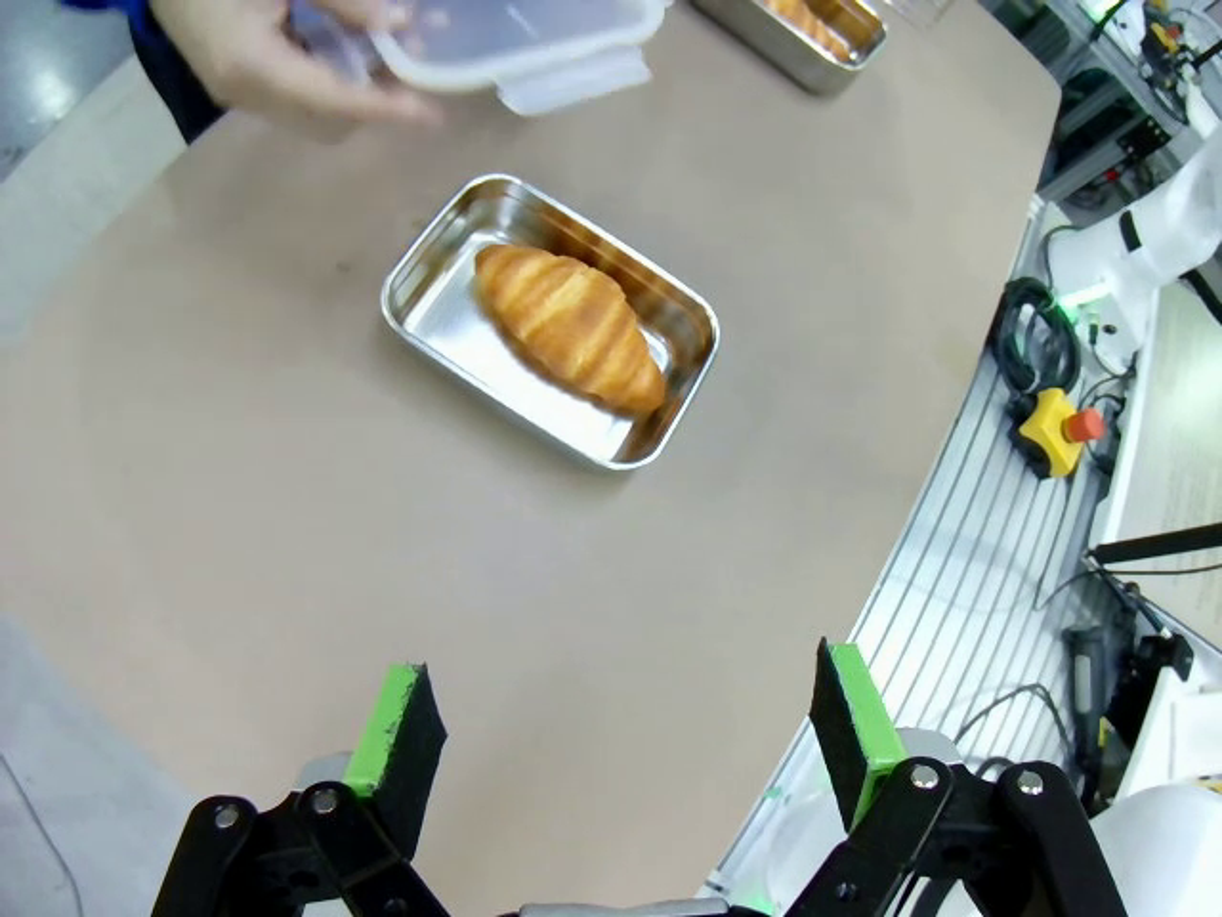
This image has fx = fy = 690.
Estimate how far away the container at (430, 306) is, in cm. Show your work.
Physical span ~ 20.1 cm
Edge pixels: (420, 235), (687, 407)
Span in the image = sqrt((687 - 420)**2 + (407 - 235)**2) = 318 px
Distance = focal length * physical span / span in the image = 690 * 20.1 / 318 = 43.6 cm
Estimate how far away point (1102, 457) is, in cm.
74.9
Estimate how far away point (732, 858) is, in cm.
49.5
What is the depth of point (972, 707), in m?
0.62
